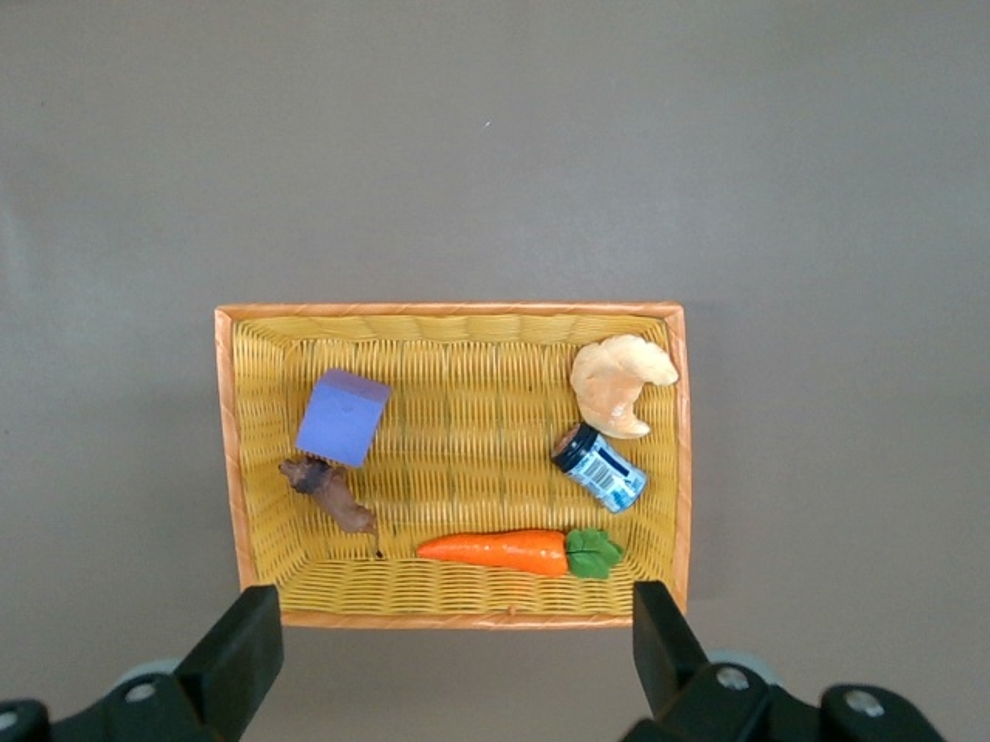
**Question:** find the forward offset of the yellow basket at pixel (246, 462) from the fingertips along the gripper's axis
A) 20.7 cm B) 59.5 cm C) 101.1 cm D) 35.1 cm
**Answer:** D

**Question:** Horizontal alignment with the yellow basket requires moving which way, left or right?
A) left B) right
**Answer:** A

